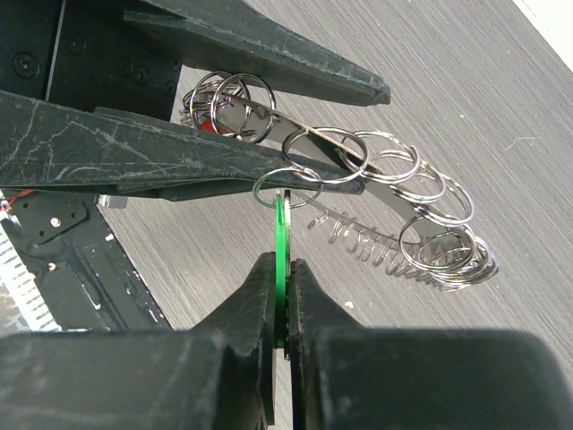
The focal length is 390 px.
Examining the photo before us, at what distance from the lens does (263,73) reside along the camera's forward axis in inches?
4.49

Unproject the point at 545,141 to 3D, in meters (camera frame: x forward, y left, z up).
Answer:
(0.567, -0.386, 0.110)

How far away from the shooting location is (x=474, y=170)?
1.783 feet

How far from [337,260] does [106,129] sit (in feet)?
1.400

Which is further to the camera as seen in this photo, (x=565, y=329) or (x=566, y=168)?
(x=566, y=168)

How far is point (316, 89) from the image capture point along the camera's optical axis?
11.7 cm

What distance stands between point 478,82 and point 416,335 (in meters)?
0.647

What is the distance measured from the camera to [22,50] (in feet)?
0.318

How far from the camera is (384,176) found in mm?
110

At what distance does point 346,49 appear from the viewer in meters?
0.568

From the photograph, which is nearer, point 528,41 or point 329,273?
point 329,273

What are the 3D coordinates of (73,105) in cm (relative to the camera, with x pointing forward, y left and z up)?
(11.1, 6.1, 3.1)

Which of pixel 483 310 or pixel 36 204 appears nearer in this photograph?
pixel 36 204

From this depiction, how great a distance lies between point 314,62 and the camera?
4.04 inches

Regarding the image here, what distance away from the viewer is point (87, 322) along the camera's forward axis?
44.5cm

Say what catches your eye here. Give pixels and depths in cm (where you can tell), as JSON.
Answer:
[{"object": "green-headed key", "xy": [279, 224], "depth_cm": 11.7}, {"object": "keyring", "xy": [382, 184]}]

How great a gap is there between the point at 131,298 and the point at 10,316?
0.435 feet

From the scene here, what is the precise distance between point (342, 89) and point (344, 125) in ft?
1.449
